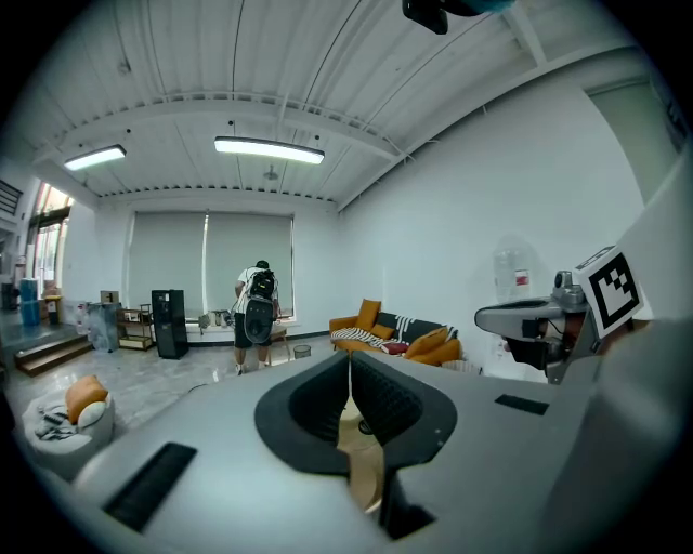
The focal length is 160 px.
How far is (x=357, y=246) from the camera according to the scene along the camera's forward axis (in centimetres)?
311.1

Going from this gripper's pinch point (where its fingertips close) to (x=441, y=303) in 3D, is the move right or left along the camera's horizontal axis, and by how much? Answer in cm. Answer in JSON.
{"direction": "right", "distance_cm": 101.3}

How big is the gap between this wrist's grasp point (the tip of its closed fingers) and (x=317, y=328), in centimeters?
350.5

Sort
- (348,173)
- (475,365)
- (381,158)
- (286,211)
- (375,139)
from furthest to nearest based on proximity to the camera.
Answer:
(286,211) > (348,173) > (381,158) > (375,139) > (475,365)

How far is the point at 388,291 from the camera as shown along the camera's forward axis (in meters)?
2.37

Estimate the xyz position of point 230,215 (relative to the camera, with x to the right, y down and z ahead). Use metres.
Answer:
(-2.370, -1.159, 2.807)

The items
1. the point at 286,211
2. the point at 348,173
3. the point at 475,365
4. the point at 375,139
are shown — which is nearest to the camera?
the point at 475,365

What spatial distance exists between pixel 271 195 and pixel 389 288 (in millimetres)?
2844

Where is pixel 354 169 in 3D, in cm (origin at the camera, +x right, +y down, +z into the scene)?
(12.4, -171.6, 244.1)

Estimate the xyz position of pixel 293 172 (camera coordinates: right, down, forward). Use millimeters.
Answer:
(-890, -1687, 2425)

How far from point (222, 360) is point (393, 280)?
282.7 centimetres

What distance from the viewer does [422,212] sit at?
1.82 meters

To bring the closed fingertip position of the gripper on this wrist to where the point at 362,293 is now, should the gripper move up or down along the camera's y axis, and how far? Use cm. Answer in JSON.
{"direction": "down", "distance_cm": 33.2}

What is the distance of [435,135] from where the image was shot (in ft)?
4.96

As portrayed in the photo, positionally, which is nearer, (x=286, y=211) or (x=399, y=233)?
(x=399, y=233)

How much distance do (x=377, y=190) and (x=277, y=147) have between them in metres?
1.71

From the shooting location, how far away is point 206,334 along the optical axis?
7.562 ft

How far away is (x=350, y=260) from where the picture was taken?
336.4 centimetres

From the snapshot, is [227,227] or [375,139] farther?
[227,227]

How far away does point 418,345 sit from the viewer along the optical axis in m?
1.16

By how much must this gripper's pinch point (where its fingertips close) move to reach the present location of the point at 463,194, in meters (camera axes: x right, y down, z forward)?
(1.162, -0.844, 1.233)

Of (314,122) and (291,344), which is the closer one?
(314,122)

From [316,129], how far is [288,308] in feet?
10.16

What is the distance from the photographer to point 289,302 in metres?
3.30

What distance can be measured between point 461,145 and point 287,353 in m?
3.69

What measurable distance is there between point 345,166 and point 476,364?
310.5cm

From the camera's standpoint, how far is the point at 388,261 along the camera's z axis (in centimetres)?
237.6
